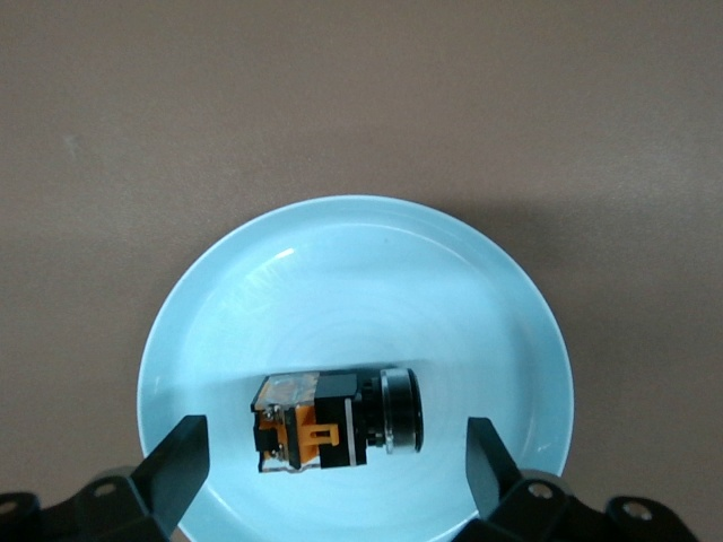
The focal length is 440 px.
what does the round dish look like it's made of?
smooth, shiny plastic, by the look of it
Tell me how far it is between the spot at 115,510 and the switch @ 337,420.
Around 0.084 meters.
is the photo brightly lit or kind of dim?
it's kind of dim, with soft shadows on the surface.
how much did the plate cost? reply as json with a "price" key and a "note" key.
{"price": null, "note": "can't tell the price from a photo"}
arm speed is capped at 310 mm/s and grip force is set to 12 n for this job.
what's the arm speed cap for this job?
310 mm/s
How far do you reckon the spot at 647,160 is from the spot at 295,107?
Around 0.158 meters.
